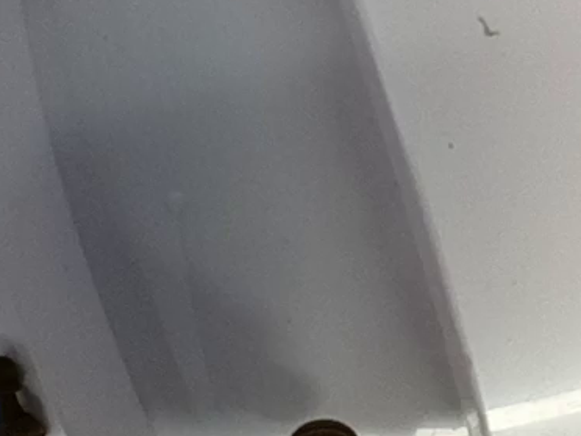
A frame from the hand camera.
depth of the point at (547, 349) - 11.3 centimetres
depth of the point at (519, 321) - 11.3 centimetres
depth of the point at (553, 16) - 10.4 centimetres
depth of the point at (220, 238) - 12.0 centimetres
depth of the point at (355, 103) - 11.3 centimetres
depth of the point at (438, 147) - 11.1 centimetres
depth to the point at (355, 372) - 11.9 centimetres
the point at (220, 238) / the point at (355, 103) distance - 4.3 centimetres
